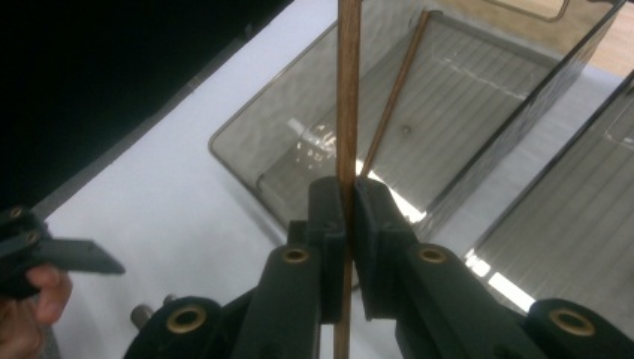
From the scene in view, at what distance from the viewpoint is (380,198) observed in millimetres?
84

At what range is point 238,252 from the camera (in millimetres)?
283

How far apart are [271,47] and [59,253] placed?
0.30 m

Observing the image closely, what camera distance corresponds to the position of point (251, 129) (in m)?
0.27

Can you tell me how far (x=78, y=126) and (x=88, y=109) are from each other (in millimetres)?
71

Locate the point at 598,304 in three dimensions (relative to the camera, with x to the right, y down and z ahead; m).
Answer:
(0.173, 0.076, 0.197)

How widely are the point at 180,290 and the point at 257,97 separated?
0.589 feet

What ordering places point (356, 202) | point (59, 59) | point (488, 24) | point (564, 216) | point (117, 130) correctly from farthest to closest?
1. point (117, 130)
2. point (59, 59)
3. point (488, 24)
4. point (564, 216)
5. point (356, 202)

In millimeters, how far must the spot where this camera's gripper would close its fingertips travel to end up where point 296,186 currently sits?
181

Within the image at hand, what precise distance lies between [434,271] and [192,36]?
1296mm

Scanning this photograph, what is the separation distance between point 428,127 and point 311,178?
0.360ft

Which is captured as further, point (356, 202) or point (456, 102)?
point (456, 102)

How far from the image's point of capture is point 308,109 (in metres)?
0.30

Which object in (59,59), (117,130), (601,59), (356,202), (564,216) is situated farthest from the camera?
(117,130)

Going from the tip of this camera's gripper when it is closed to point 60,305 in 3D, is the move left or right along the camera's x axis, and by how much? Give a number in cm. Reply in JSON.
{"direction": "left", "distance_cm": 16.2}

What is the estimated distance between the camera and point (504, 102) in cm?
26.7

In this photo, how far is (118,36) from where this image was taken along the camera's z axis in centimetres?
98.4

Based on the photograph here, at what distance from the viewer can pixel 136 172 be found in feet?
1.17

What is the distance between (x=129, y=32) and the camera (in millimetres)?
997

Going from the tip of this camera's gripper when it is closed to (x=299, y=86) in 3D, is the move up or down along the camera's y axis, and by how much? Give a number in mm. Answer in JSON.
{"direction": "up", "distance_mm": 88}

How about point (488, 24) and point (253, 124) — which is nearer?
point (253, 124)

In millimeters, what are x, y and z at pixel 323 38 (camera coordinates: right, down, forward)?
(6, -114, 259)

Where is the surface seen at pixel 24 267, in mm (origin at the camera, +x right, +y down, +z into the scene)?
(-155, 46, 172)

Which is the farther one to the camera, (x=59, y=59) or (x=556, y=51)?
(x=59, y=59)

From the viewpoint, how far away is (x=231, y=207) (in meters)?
0.30

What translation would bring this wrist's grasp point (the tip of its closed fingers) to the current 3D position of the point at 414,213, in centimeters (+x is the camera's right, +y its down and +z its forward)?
(6.8, 1.7, 13.9)

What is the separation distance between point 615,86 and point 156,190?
416 mm
